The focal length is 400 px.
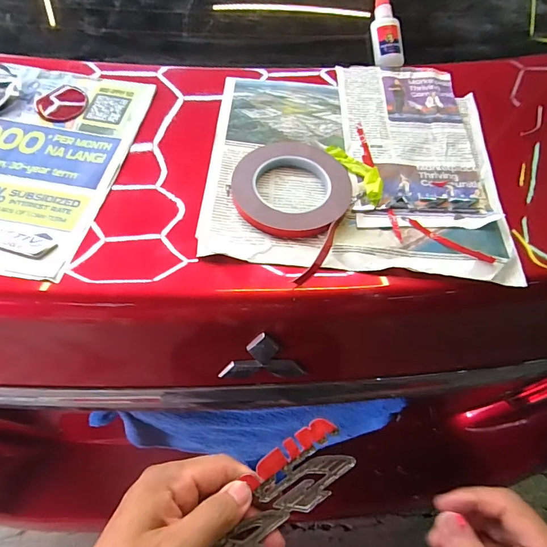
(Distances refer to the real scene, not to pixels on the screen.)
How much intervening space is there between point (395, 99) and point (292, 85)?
13.4cm

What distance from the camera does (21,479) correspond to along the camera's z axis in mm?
674

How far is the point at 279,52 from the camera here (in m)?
0.55

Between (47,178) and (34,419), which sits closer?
(47,178)

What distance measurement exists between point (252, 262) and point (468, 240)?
218 mm

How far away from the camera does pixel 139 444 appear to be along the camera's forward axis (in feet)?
1.93

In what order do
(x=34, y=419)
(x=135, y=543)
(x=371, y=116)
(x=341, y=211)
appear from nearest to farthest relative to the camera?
(x=135, y=543)
(x=341, y=211)
(x=371, y=116)
(x=34, y=419)

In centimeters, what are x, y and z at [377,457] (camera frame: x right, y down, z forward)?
(19.8, 35.1, 75.7)

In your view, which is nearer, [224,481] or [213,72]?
[224,481]

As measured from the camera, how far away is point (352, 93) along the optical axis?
0.51 m

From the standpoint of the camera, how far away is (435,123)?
494 millimetres

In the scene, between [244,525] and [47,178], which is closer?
[244,525]

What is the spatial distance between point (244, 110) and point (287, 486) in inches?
16.08

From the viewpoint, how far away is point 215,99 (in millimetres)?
490

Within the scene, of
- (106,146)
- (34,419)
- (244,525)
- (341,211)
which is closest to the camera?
(244,525)

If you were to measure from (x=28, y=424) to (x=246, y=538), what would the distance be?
558 mm

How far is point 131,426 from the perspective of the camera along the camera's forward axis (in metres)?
0.58

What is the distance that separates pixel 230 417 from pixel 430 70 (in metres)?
0.56

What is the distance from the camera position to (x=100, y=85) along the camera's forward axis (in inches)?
19.56

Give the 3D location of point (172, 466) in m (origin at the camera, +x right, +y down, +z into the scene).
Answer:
(-0.065, 0.124, 0.256)

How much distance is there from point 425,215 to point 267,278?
0.614 feet

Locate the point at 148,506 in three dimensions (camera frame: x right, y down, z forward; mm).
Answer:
(-73, 137, 233)

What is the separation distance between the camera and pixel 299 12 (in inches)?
22.22
